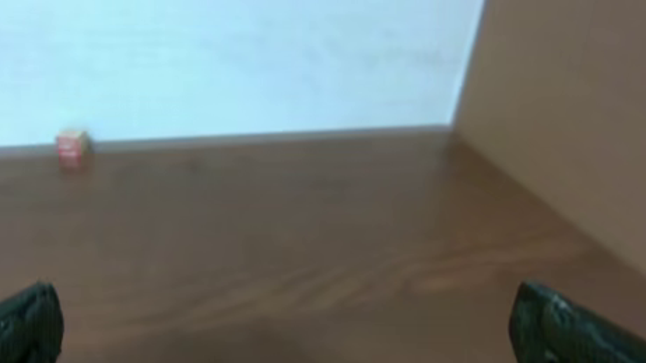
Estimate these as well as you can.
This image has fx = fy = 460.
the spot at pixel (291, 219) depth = 53 centimetres.
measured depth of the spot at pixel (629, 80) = 53 centimetres.
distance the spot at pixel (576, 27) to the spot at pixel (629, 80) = 10 centimetres.
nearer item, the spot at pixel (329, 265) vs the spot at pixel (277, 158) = The spot at pixel (329, 265).
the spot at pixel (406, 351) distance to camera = 40 centimetres.
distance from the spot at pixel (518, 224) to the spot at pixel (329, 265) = 26 centimetres.
